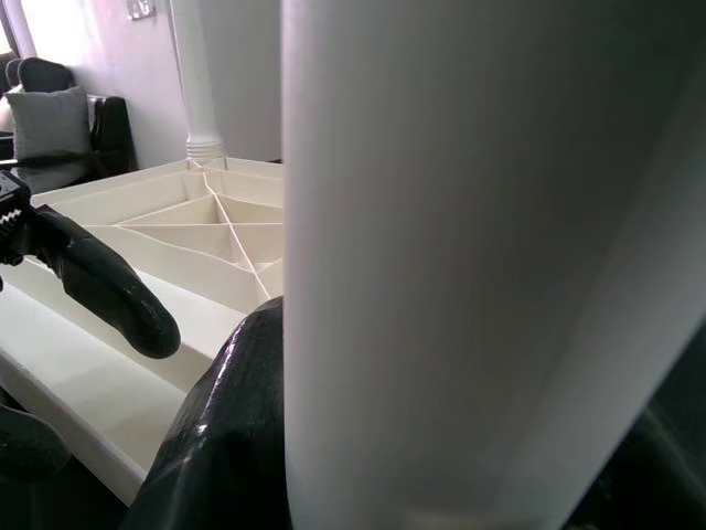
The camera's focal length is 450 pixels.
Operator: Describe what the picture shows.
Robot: A large, pale cylindrical part fills much of the view beside black gripper fingers, with an off-white ribbed panel that has an upright post at its far corner, and a dark chair with a grey cushion in the background.
Operator: Work out how far point 62,271 is from point 432,145. Measure in m. Round it.
Robot: That's roughly 0.20 m.
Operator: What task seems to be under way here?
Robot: A gripper appears to be handling a white leg-like part, perhaps to assemble or take apart an upturned plastic table.
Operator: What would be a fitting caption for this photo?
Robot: A white cylindrical piece looms in front of an off-white ribbed panel, with black gripper fingers in view.
Operator: how far point 334,97 from the leg at 464,255
Measure in m. Round it.
Robot: Best guess: 0.02 m.
